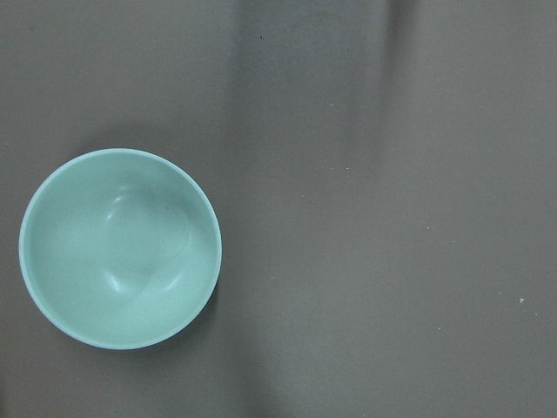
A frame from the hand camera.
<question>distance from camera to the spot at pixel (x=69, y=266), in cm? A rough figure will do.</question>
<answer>30</answer>
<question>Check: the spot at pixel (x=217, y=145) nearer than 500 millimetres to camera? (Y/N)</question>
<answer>Y.</answer>
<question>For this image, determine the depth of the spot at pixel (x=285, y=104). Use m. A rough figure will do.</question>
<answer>0.33</answer>
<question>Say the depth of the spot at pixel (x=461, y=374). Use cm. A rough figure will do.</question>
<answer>34</answer>
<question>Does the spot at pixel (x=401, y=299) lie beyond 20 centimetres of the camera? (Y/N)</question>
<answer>Y.</answer>
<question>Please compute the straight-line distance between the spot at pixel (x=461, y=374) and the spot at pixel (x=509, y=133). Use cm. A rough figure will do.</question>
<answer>20</answer>
